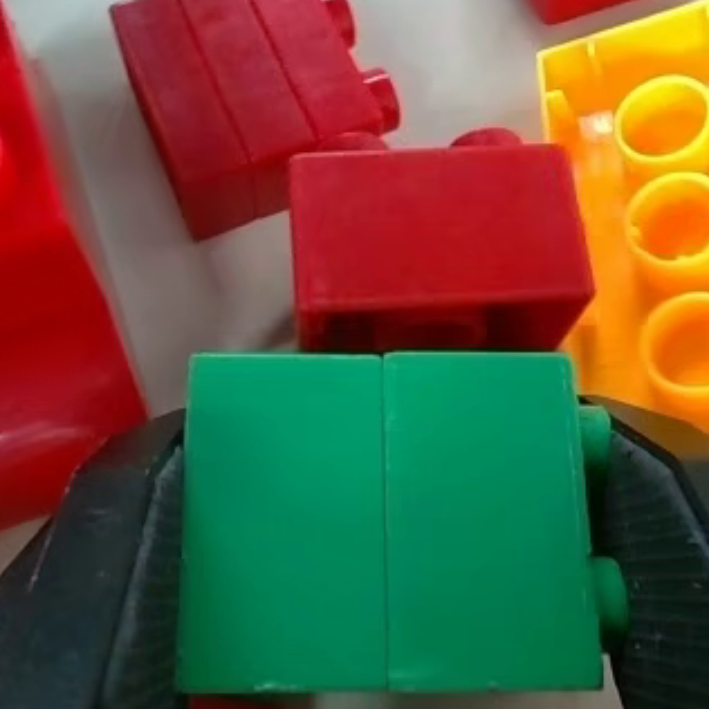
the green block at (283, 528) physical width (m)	0.02
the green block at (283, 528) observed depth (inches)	3
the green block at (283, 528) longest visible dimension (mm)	31
